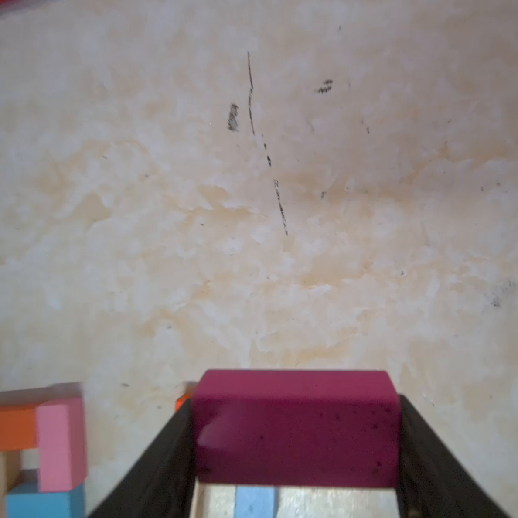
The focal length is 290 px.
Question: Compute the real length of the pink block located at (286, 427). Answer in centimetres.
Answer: 5.2

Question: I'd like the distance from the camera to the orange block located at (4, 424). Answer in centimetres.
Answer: 24.1

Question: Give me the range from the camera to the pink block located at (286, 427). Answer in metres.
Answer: 0.075

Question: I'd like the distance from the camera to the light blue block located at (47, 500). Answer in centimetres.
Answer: 22.9

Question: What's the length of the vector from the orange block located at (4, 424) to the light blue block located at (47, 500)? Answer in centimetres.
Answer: 6.8

